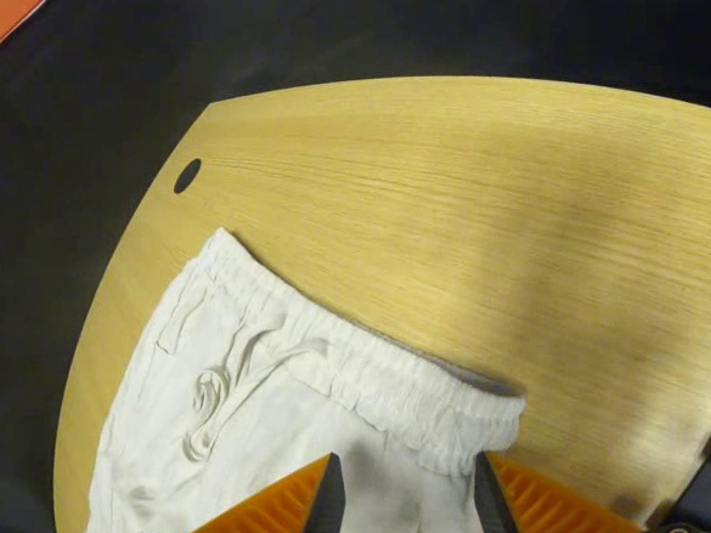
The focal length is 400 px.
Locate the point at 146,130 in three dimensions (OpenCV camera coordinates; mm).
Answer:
(-297, -220, 461)

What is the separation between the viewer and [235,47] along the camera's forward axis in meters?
0.475

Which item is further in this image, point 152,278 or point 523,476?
point 152,278

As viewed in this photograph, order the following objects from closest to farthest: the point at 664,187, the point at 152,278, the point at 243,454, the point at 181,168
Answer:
the point at 664,187 < the point at 243,454 < the point at 152,278 < the point at 181,168

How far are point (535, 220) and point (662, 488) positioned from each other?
13.9 cm

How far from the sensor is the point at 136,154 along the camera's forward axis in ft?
1.534

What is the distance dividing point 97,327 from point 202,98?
1.302 feet

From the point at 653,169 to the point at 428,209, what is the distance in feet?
0.379

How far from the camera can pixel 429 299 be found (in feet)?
0.572

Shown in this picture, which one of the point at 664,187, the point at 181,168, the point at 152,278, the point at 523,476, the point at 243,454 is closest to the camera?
the point at 523,476

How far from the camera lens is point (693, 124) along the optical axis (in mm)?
124

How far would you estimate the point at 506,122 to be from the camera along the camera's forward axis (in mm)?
191

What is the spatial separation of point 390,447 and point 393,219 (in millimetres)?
130

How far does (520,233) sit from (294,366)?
0.135m

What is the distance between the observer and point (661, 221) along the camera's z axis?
0.404ft

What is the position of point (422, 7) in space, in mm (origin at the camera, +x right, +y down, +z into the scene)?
(88, -464, 476)

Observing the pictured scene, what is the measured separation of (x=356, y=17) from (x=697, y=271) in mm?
585

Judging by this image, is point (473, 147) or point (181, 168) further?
point (181, 168)

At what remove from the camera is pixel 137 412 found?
28.8cm

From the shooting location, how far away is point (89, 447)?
35.6 centimetres

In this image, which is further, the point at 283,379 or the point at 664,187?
the point at 283,379

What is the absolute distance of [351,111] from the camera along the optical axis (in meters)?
0.280

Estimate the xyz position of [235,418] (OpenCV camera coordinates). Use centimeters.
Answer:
(-7.3, 9.9, 20.5)
